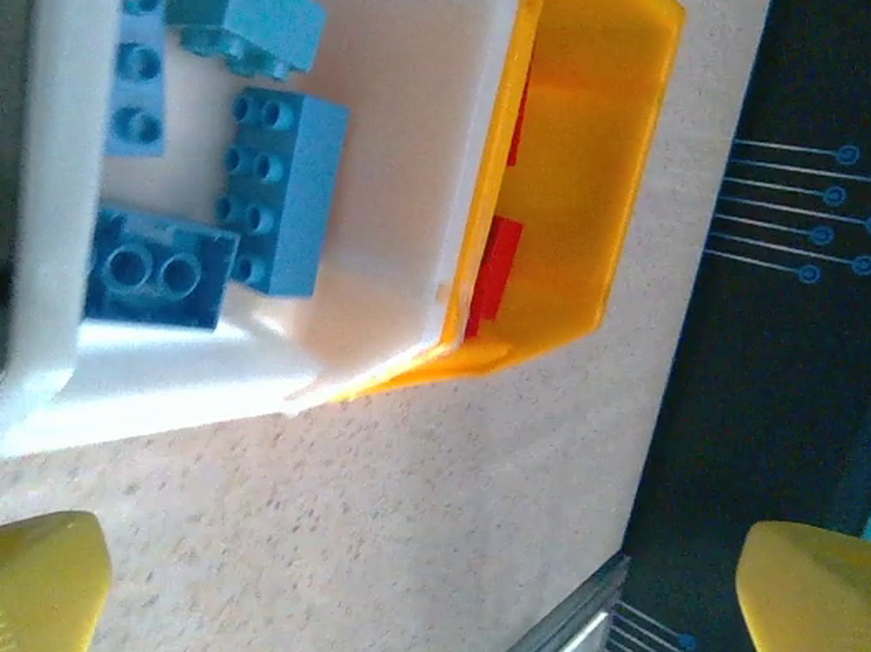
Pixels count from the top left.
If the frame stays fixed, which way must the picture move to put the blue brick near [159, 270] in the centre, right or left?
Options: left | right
right
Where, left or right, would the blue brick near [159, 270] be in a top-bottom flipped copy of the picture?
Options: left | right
left
